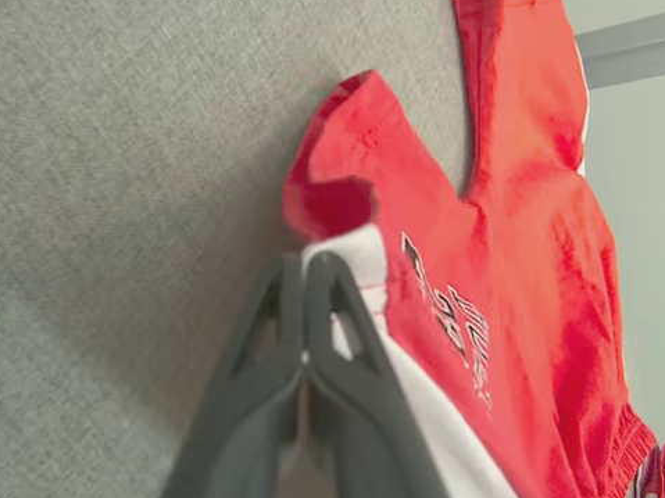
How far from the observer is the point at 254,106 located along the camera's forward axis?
19.7cm

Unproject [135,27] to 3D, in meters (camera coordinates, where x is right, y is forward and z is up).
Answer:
(-0.049, 0.164, 0.056)

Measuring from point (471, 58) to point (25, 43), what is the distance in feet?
0.734

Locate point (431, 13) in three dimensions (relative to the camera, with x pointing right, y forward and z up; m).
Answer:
(0.043, 0.296, 0.103)

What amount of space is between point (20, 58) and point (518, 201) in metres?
0.247

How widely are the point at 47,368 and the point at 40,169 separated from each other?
45 millimetres

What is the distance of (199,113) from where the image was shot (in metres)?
0.180

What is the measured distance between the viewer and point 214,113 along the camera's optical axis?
18.4 centimetres

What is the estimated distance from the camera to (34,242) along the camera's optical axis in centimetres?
14.4

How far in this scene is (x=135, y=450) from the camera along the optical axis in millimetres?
168

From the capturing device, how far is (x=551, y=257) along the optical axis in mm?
362

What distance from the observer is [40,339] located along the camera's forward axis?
147 millimetres

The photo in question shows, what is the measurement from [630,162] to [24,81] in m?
0.857

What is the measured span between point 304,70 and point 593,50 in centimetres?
66.8

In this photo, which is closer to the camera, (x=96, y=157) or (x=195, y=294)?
(x=96, y=157)

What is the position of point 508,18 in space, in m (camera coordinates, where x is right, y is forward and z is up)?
(0.082, 0.319, 0.108)

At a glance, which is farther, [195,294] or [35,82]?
[195,294]

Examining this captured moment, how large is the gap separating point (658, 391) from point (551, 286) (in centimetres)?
90.6

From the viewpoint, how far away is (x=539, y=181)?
35.2cm

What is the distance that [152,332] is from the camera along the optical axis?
169 millimetres
